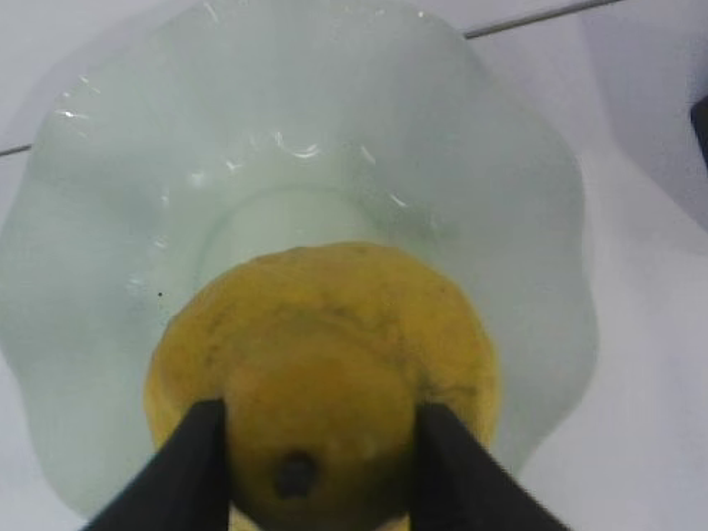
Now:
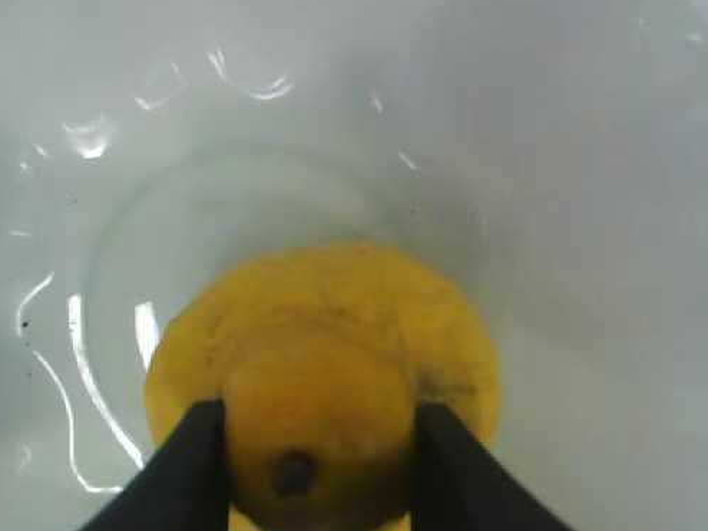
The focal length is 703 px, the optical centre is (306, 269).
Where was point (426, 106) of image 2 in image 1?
[401, 160]
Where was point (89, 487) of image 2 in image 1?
hidden
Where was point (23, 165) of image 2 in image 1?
[163, 198]
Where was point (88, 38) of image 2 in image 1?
[201, 123]
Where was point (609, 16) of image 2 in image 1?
[498, 109]
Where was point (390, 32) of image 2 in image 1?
[378, 116]
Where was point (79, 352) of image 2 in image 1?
hidden
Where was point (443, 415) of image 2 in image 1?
on the gripper
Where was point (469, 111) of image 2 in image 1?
[427, 162]
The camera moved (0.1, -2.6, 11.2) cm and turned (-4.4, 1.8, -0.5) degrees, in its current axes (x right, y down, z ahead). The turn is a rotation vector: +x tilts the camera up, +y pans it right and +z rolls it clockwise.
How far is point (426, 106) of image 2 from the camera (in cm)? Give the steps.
Same point in image 1: (401, 160)
Lens distortion: small
Corrected for the turn = (401, 160) rotated by (4.4, -1.8, 0.5) degrees = (381, 105)
Shift in x = 381 − 426 = -45 px
Pixels from centre = 381 − 306 = 75 px
Depth = (focal length × move right − pixels from centre × move ahead) / shift = (703 × 0.1 − 75 × 11.2) / (-45) = (70.3 − 840) / (-45) = -769.7 / (-45) = 17.1 cm
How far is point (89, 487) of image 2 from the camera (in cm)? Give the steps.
Same point in image 1: hidden, so can't triangulate
Depth ≈ 17.7 cm
